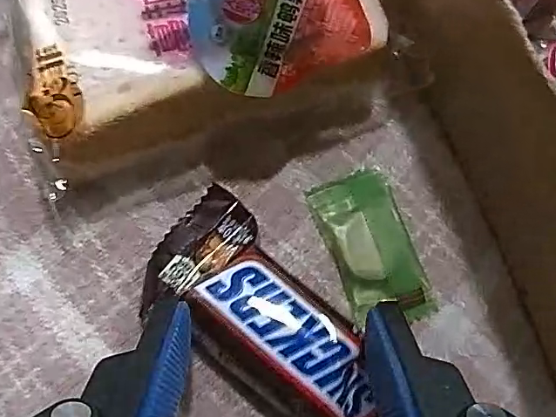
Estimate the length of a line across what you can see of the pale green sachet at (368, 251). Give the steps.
Actual span ≈ 2.3 cm
Edges: (337, 264), (410, 234)
Apparent span = sqrt((410 - 337)^2 + (264 - 234)^2) = 79 px
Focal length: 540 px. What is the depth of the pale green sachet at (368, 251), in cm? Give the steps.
Depth = focal length * actual span / apparent span = 540 * 2.3 / 79 = 15.7 cm
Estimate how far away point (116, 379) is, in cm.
8.9
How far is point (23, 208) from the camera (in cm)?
15.0
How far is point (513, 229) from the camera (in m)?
0.138
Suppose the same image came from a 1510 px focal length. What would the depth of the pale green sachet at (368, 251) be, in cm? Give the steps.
Depth = focal length * actual span / apparent span = 1510 * 2.3 / 79 = 44.0 cm
